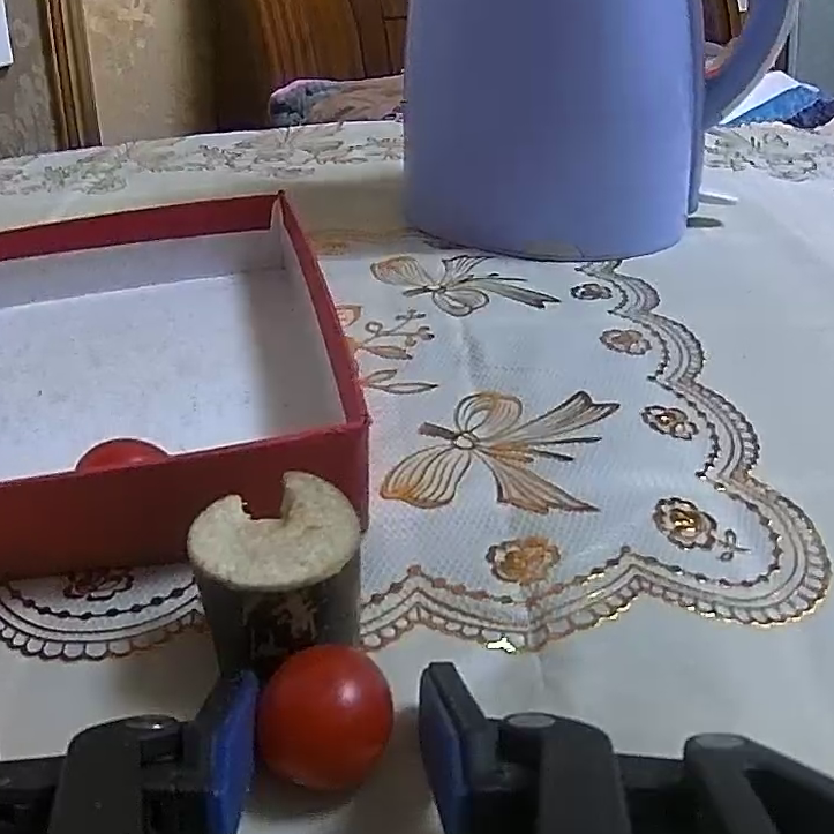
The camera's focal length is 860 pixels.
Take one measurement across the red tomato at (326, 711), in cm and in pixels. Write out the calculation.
True size ~ 2.5 cm
Edge pixels: (305, 785), (345, 646)
Size in pixels = sqrt((345 - 305)**2 + (785 - 646)**2) = 145 px
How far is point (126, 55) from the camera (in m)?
1.105
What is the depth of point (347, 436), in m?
0.197
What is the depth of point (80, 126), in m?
1.061
